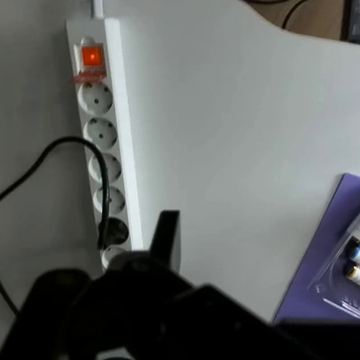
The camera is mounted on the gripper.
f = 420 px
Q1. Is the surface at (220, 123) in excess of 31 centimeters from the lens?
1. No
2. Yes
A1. 2. Yes

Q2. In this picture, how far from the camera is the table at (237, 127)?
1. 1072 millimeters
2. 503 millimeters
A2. 2. 503 millimeters

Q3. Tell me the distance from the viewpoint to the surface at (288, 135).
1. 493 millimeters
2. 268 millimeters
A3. 1. 493 millimeters

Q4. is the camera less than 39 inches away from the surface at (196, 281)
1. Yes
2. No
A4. 1. Yes

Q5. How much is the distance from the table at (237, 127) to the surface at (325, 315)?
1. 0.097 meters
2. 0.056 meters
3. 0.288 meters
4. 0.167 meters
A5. 3. 0.288 meters

